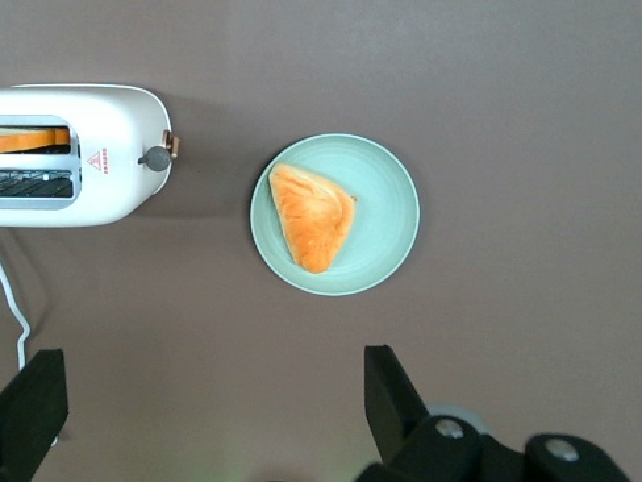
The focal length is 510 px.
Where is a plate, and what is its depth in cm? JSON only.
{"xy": [386, 246], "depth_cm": 61.7}
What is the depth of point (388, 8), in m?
0.579
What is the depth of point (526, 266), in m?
0.622
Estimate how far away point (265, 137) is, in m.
0.613
